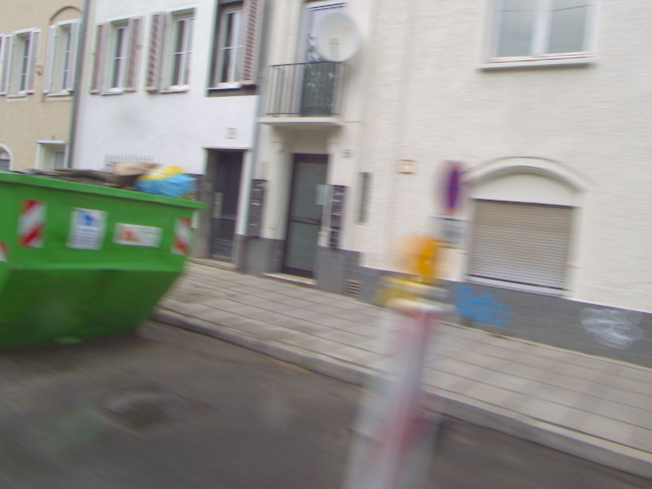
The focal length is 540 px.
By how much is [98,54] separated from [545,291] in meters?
11.9

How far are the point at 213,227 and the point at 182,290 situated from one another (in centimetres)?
374

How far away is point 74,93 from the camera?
1418 cm

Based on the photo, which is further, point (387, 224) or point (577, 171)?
point (387, 224)

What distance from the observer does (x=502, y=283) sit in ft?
23.6

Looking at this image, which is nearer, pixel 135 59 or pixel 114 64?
pixel 135 59

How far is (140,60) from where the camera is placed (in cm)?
1264

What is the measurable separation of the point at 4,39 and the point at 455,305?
51.6 feet

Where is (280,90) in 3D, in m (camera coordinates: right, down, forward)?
(-0.80, -2.70, 9.98)

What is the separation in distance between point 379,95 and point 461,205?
16.9 ft

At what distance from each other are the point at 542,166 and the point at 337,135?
3.57 m

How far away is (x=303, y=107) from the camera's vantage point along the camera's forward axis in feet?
33.4

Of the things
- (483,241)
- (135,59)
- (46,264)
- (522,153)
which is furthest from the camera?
(135,59)

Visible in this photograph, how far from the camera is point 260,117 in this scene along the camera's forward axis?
9744 mm

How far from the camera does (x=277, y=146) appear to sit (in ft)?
32.9

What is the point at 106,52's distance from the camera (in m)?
13.6

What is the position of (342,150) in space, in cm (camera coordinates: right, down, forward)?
(29, -151, 908)

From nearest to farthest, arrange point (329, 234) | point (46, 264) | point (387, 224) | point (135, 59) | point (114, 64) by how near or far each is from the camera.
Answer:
point (46, 264) → point (387, 224) → point (329, 234) → point (135, 59) → point (114, 64)

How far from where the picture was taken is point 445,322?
23.9 feet

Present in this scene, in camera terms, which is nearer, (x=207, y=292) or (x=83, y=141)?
(x=207, y=292)

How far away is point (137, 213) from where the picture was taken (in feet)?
17.2

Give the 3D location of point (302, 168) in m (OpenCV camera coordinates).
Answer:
(-0.41, -1.36, 10.16)

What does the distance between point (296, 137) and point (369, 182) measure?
77.8 inches
